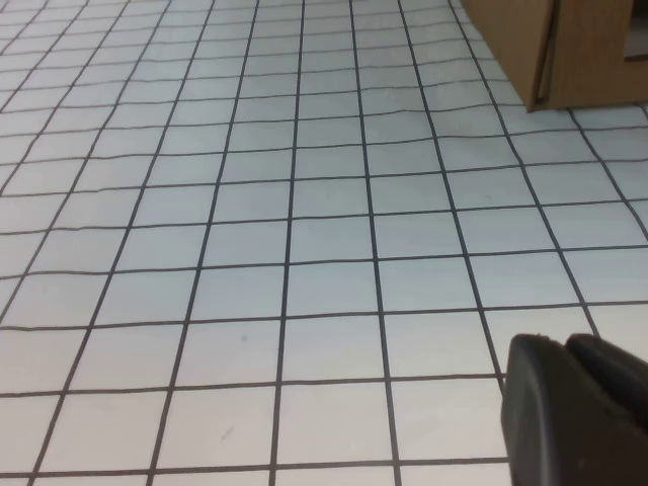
(1) What is the depth value of the spot at pixel (172, 450)? Report lengths in centimeters. Digits only.
Solution: 23.9
(2) Is the spot at pixel (601, 182) more in the foreground than the spot at pixel (52, 33)? Answer yes or no.
Solution: yes
(3) What is the depth value of the spot at pixel (210, 43)? Report lengths in centimeters. Digits only.
Solution: 52.7
(4) Given the spot at pixel (273, 323) and the spot at pixel (24, 46), return the one farther from the camera.
Solution: spot at pixel (24, 46)
